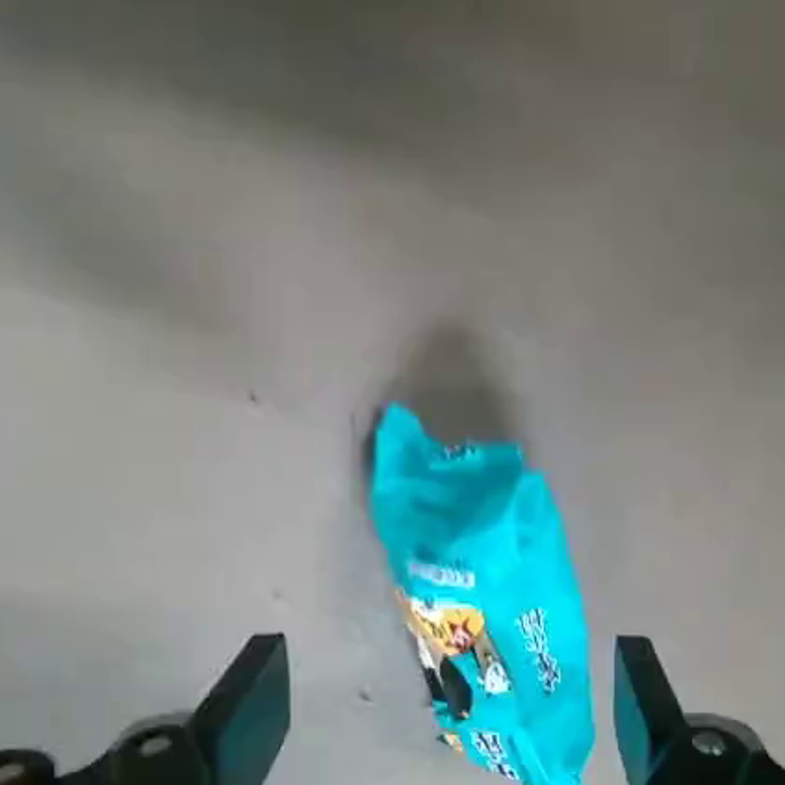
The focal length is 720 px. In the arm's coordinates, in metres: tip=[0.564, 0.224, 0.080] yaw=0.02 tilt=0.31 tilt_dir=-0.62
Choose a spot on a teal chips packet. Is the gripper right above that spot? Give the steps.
Teal chips packet: at (483, 630)
Where the gripper would land: (431, 585)
Error right in the picture ~ 0.013 m
Error up in the picture ~ -0.016 m
Picture right, in the arm's axes = (cos(yaw), sin(yaw)) = (cos(0.02), sin(0.02)) = (1.000, 0.020)
Picture up, in the arm's axes = (-sin(yaw), cos(yaw)) = (-0.020, 1.000)
Move = error right * picture right + error up * picture up = 0.013 * (1.000, 0.020) + (-0.016) * (-0.020, 1.000) = (0.013, -0.016) m
New position = tip + move = (0.564, 0.224) + (0.013, -0.016) = (0.577, 0.208) m
Distance to move = sqrt(0.013**2 + (-0.016)**2) = 0.021 m
Lined up (within 0.02 m)? 0.021 >= 0.02, so no
